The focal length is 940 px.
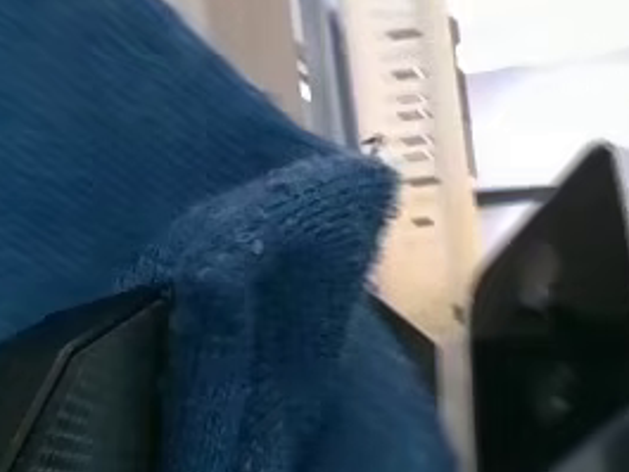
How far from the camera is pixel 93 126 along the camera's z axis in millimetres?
112

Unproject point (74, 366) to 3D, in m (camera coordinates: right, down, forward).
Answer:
(-0.018, 0.010, 0.074)

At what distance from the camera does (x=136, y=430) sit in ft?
0.29

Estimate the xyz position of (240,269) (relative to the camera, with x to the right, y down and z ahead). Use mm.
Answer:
(-7, 3, 92)

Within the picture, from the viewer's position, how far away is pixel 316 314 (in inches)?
4.02

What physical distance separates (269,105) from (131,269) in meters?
0.03

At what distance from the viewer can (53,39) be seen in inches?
4.41

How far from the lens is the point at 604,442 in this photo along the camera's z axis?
0.399ft

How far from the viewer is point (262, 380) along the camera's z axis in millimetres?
98

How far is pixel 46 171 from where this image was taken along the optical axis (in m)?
0.11

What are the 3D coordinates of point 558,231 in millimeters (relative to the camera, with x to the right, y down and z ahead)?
(37, -1, 138)

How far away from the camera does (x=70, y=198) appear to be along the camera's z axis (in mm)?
110

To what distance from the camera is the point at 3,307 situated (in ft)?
0.34
